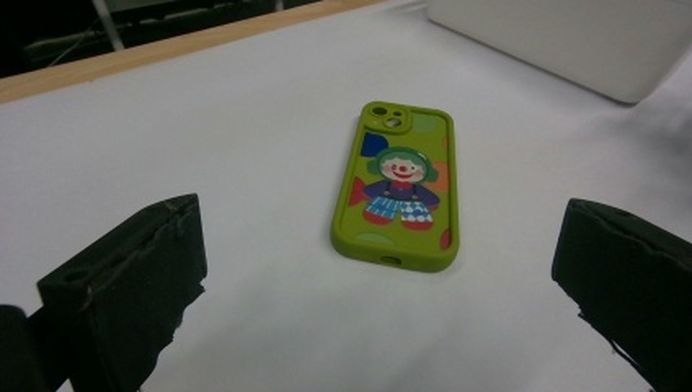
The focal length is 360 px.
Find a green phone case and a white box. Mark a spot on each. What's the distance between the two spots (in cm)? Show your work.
Green phone case: at (395, 222), depth ~ 21.4 cm
White box: at (614, 44), depth ~ 31.5 cm
Offset across the image ~ 26.0 cm
Depth offset = 31.5 - 21.4 = 10.1 cm
Distance = sqrt(offset across the image**2 + depth offset**2) = sqrt(26.0**2 + 10.1**2) = 27.9 cm
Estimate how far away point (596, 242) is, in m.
0.065
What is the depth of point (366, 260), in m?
0.207
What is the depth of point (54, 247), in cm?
20.5
